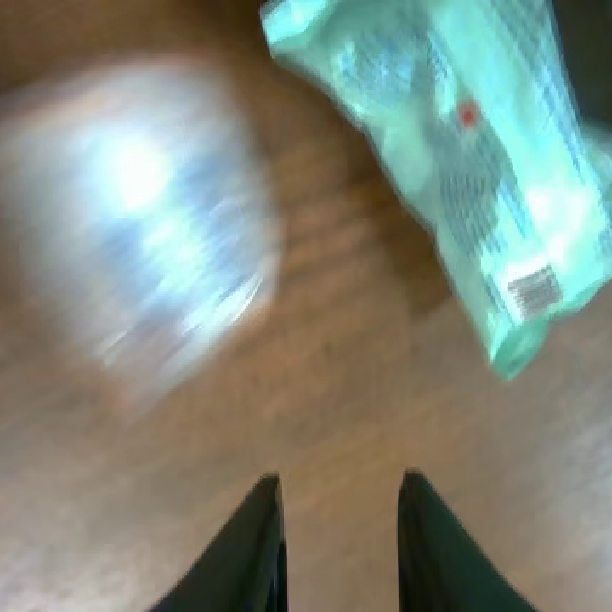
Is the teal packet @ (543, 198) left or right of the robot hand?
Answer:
Confirmed: right.
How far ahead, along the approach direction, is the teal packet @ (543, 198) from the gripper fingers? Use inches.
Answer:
About 2.5 inches.
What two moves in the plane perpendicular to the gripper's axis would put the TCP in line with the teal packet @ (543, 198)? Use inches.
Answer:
It's 1.9 inches right and 1.4 inches up.
